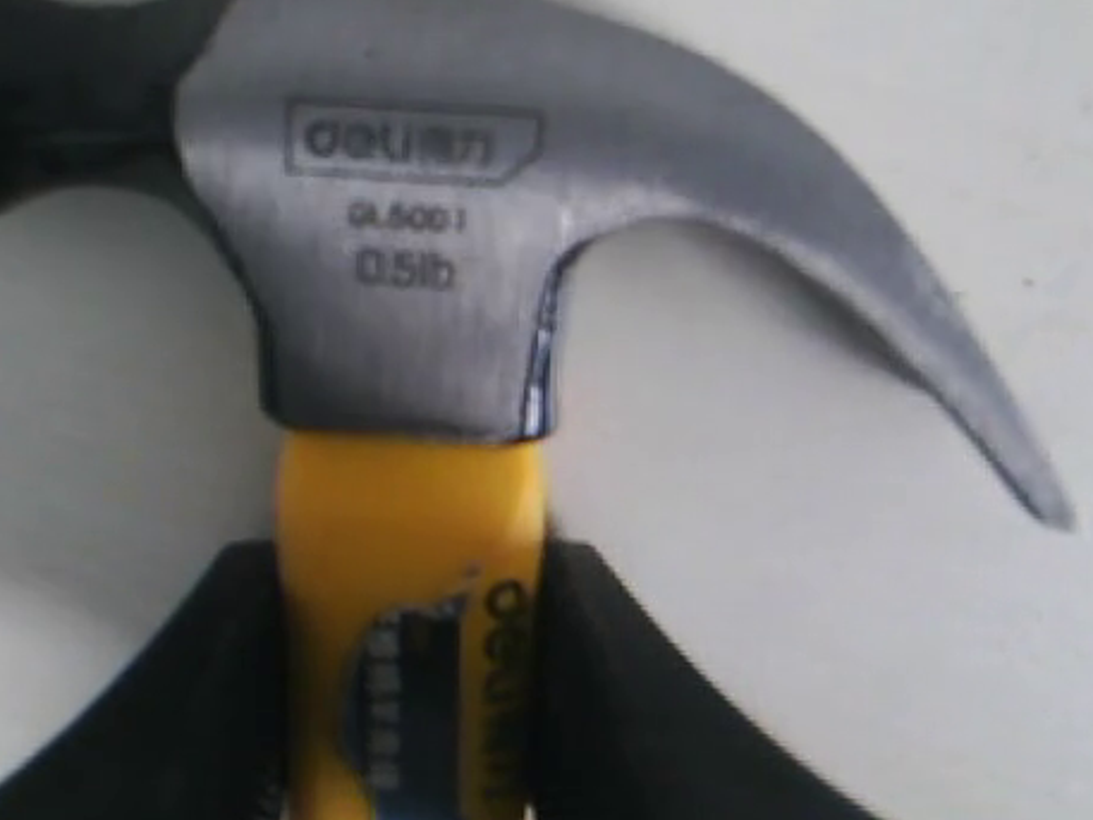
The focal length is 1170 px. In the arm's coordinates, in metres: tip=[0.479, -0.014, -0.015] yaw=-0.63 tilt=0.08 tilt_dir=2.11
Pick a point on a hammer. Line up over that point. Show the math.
Hammer: at (400, 151)
Where the gripper would land: (421, 628)
Error right in the picture ~ -0.001 m
Error up in the picture ~ 0.052 m
Picture right, in the arm's axes = (cos(yaw), sin(yaw)) = (cos(-0.63), sin(-0.63)) = (0.808, -0.589)
Picture up, in the arm's axes = (-sin(yaw), cos(yaw)) = (0.589, 0.808)
Move = error right * picture right + error up * picture up = -0.001 * (0.808, -0.589) + 0.052 * (0.589, 0.808) = (0.030, 0.043) m
Target = tip + move = (0.479, -0.014) + (0.030, 0.043) = (0.509, 0.029) m
Length of the move = sqrt(0.030**2 + 0.043**2) = 0.052 m
Lined up before the move (within 0.02 m)? 0.052 >= 0.02, so no
